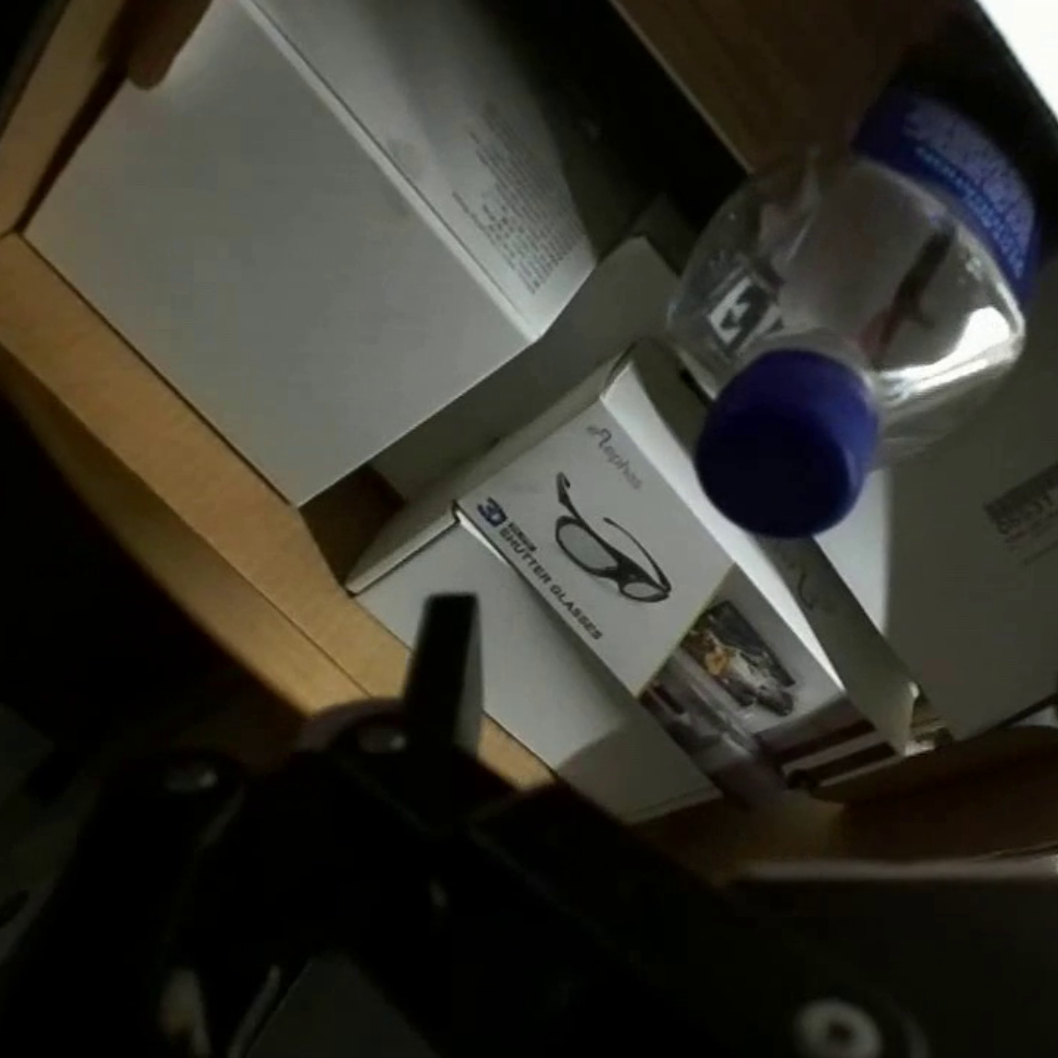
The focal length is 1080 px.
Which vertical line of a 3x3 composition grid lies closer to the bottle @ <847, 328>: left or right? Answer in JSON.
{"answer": "right"}
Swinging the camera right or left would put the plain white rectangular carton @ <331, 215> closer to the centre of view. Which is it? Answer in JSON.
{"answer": "left"}
